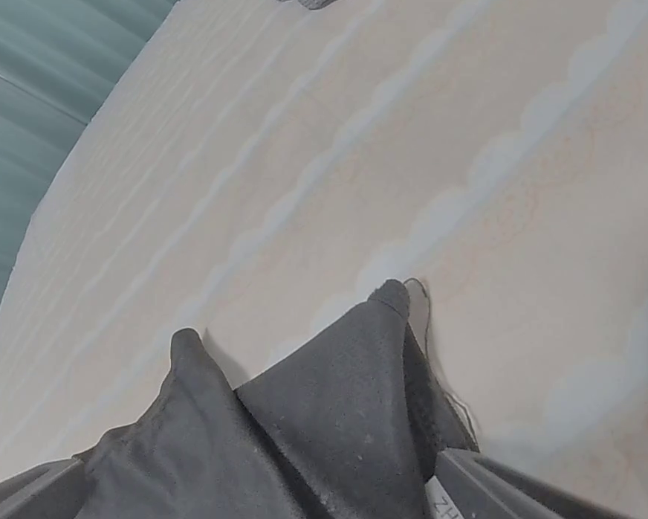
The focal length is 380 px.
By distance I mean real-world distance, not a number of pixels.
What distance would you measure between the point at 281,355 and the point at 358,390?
4.9 cm

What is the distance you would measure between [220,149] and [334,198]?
14.4 cm

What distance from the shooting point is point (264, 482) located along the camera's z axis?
0.133m

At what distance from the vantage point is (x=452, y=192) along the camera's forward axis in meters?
0.145

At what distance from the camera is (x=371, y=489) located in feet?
0.361

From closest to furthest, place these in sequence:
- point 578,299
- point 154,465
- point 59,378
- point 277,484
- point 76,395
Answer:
point 578,299
point 277,484
point 154,465
point 76,395
point 59,378

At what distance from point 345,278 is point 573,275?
0.084 metres

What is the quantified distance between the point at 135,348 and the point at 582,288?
25.9 cm

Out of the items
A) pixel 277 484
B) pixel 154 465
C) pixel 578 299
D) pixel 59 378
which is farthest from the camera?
pixel 59 378

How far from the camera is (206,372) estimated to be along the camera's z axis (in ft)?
0.562

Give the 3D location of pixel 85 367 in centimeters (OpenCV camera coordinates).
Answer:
(-21.3, 9.9, 29.7)

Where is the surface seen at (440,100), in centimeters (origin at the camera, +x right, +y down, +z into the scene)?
(5.4, -7.1, 16.7)

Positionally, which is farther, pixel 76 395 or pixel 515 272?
pixel 76 395

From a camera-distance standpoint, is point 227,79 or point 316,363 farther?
point 227,79

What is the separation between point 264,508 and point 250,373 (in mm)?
60

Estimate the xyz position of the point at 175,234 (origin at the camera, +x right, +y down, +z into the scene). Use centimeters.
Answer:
(-11.2, -1.9, 27.6)

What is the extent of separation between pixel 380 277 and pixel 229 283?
94mm

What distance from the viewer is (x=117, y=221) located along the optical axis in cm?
39.3

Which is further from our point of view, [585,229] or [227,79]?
[227,79]

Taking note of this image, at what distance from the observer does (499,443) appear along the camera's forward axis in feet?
0.331

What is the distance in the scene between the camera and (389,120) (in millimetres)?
181

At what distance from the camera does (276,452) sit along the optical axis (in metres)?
0.138

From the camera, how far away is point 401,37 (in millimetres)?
201
